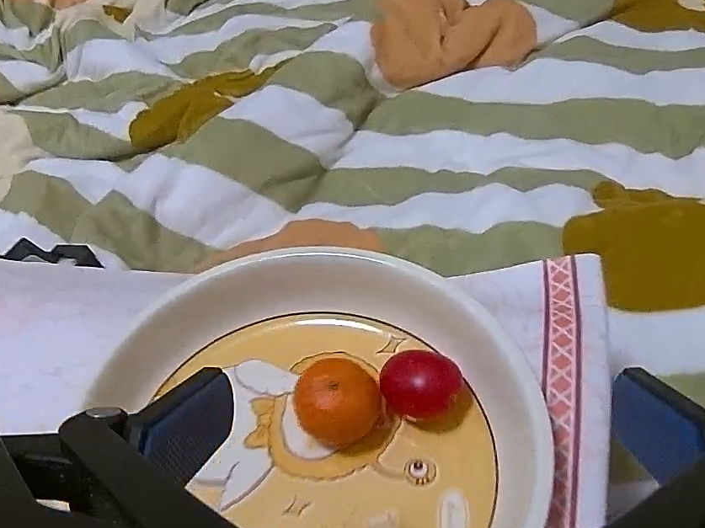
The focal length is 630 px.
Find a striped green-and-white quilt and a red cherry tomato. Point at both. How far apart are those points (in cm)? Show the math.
Striped green-and-white quilt: at (324, 114), depth ≈ 69.3 cm
Red cherry tomato: at (419, 383), depth ≈ 24.7 cm
Gap across the image ≈ 21.6 cm
Depth gap = 69.3 - 24.7 = 44.6 cm
Straight-line distance = sqrt(gap across the image^2 + depth gap^2) = sqrt(21.6^2 + 44.6^2) = 49.6 cm
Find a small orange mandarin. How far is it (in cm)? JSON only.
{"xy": [335, 400], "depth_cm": 24.0}
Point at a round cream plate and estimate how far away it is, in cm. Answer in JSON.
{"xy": [520, 383], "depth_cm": 23.8}
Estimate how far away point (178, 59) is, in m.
0.856
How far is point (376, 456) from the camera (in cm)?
24.9
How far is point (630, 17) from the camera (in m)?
0.826
